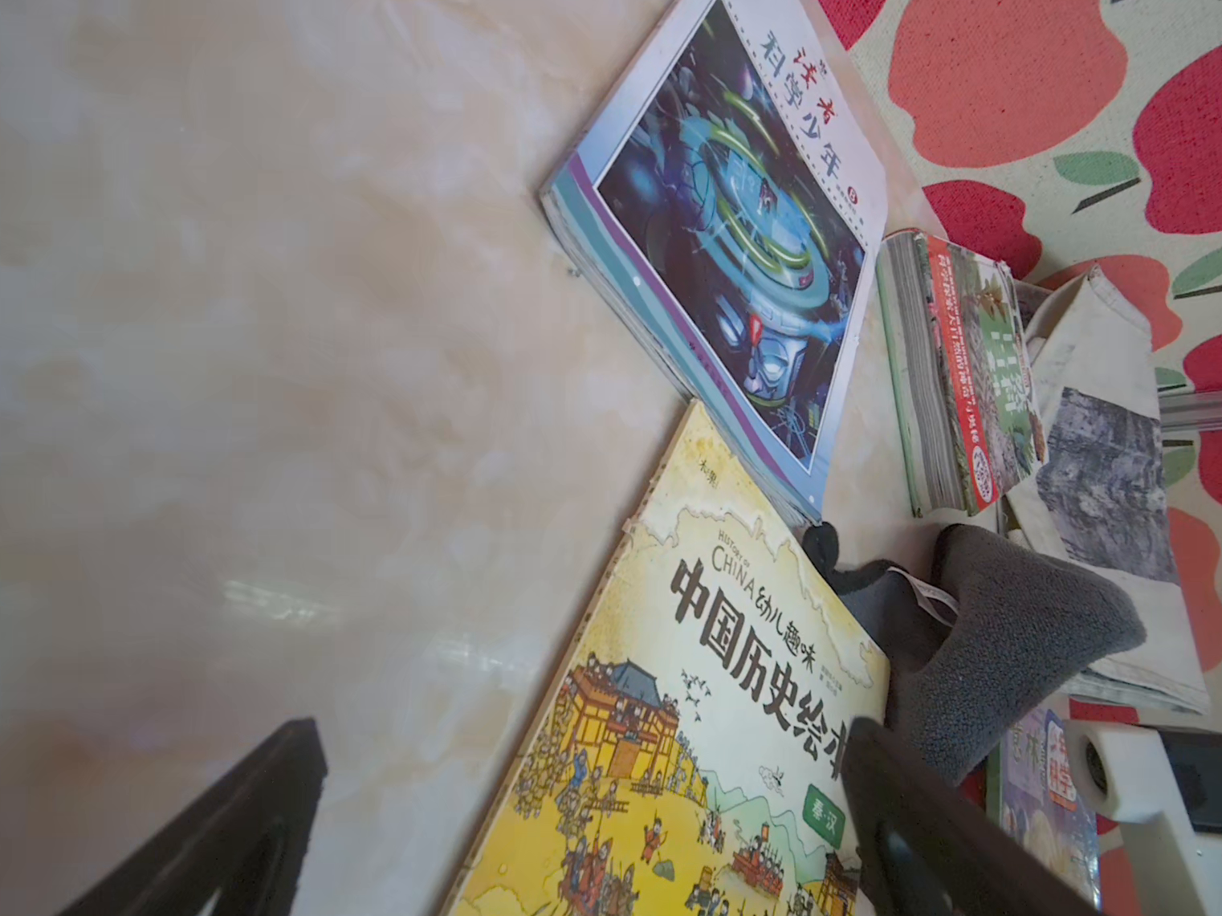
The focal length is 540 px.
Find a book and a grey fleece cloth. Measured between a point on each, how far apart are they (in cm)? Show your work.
Book: pixel (669, 812), depth ≈ 18.7 cm
Grey fleece cloth: pixel (1049, 617), depth ≈ 25.4 cm
Gap in the image plane ≈ 19.5 cm
Depth gap = 25.4 − 18.7 = 6.7 cm
Straight-line distance = √(gap in the image plane² + depth gap²) = √(19.5² + 6.7²) = 20.6 cm
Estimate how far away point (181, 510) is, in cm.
11.0
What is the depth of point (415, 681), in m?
0.136
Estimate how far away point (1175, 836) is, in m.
0.173
